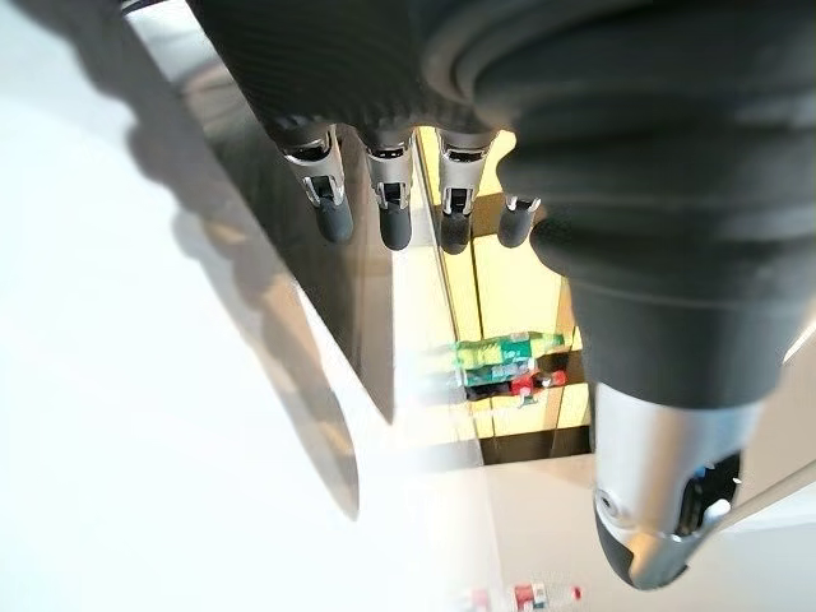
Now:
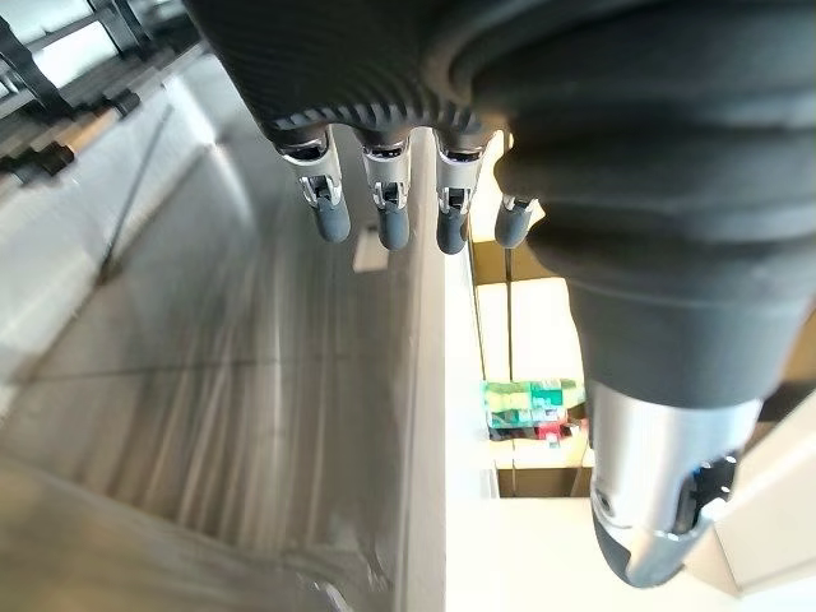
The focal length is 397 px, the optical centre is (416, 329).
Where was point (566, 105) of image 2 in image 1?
on the gripper
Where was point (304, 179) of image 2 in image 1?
on the gripper
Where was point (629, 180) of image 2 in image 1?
on the gripper
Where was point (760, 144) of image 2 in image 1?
on the gripper
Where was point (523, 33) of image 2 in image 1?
on the gripper
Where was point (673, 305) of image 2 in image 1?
on the gripper
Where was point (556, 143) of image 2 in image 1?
on the gripper
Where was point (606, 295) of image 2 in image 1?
on the gripper
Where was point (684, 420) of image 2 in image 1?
on the gripper
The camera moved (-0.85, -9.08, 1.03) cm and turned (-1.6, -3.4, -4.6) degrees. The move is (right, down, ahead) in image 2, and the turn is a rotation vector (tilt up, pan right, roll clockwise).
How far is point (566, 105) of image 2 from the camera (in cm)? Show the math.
In image 1: it moves with the camera, so can't triangulate
Depth ~ 5.2 cm
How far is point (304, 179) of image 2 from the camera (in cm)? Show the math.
In image 1: it moves with the camera, so can't triangulate
Depth ~ 13.1 cm
